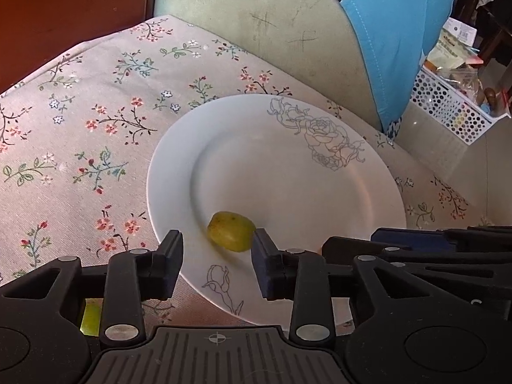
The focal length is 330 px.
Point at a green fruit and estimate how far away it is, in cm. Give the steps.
Location: (231, 230)
Opposite edges: (224, 247), (239, 214)
Size in pixels = √((239 − 224)² + (247 − 214)²) = 36 px
Physical size ≈ 2.2 cm
Depth = focal length × physical size ÷ size in pixels = 330 × 2.2 ÷ 36 = 20.2 cm
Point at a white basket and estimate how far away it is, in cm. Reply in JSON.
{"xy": [449, 108], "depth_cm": 94.8}
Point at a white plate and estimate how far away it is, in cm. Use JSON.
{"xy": [269, 159], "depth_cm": 26.1}
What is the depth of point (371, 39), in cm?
26.2
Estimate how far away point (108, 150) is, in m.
0.246
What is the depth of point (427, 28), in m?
0.233
